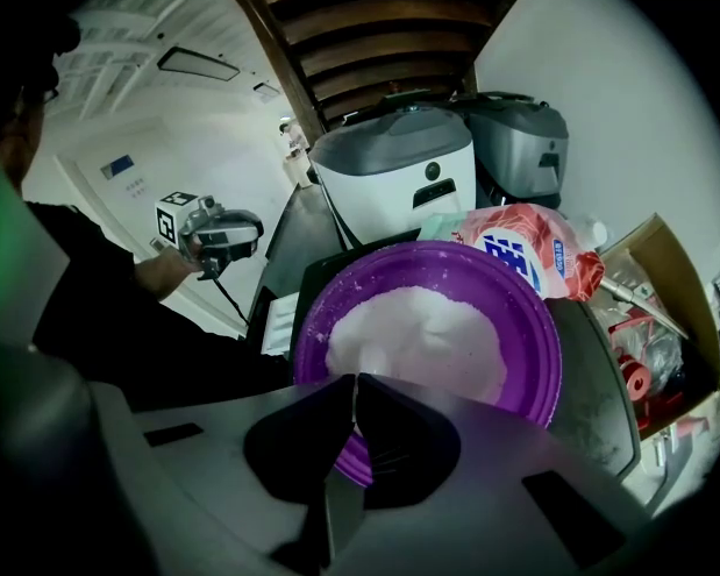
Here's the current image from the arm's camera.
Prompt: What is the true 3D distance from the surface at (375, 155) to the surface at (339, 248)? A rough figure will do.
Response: 159 centimeters

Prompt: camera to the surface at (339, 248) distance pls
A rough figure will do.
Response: 194 centimeters

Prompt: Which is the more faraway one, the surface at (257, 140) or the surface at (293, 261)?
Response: The surface at (257, 140)

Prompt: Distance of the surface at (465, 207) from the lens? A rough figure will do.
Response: 55 centimeters

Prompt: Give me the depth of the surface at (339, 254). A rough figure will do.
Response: 43 centimeters

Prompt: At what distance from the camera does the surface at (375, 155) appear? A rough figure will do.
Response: 38 centimeters

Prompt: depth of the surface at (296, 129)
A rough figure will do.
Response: 302 centimeters

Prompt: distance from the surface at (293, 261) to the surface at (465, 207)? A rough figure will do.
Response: 200 centimeters

